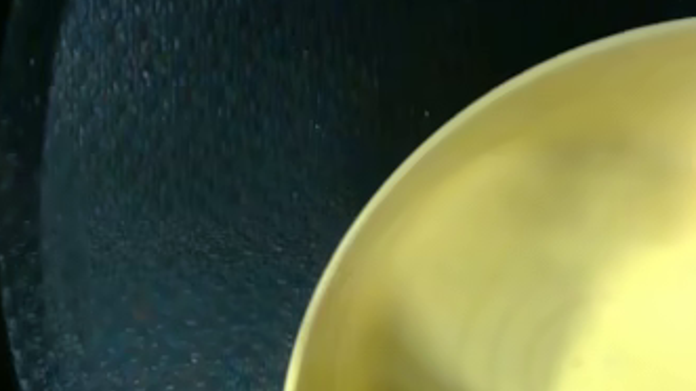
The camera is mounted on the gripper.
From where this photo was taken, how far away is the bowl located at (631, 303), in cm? 13 centimetres or so.
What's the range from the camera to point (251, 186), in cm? 14 centimetres.
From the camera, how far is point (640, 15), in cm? Estimated at 13 centimetres.
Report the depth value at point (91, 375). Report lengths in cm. Around 14 centimetres.
